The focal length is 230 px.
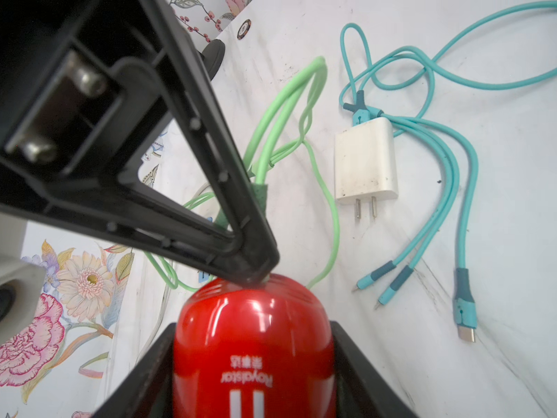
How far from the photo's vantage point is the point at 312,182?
0.846ft

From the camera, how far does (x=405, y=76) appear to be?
22.5cm

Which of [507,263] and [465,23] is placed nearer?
[507,263]

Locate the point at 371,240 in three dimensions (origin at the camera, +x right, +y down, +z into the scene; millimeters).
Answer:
(75, 25, 204)

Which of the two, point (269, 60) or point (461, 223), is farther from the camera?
point (269, 60)

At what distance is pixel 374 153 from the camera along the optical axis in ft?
0.629

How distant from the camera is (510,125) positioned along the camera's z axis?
0.556 feet

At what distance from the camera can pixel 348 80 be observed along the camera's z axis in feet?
0.870

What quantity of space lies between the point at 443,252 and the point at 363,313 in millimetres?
70

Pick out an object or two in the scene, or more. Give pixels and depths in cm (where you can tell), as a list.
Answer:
- white charger plug [366,160]: 19.5 cm
- green cable [286,120]
- red electric shaver [250,319]: 6.7 cm

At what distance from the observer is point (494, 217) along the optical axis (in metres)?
0.161

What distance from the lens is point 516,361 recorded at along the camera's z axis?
0.462ft

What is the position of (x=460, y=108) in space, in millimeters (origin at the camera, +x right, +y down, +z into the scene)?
(135, -71, 190)

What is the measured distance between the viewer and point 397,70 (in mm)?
232

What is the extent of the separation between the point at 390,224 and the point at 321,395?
152 mm

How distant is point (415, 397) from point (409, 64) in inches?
9.74

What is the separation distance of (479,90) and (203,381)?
9.51 inches

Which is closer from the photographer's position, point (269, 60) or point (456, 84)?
point (456, 84)
